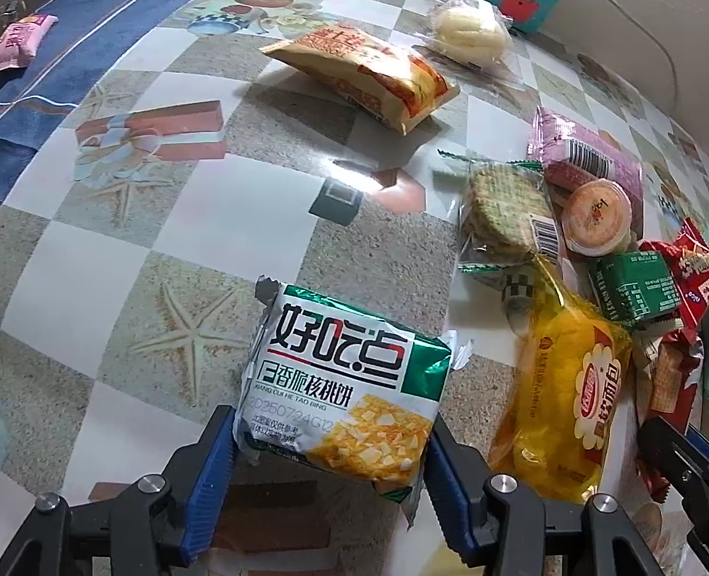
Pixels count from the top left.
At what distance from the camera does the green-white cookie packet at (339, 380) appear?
0.103 m
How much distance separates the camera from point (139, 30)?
0.209 m
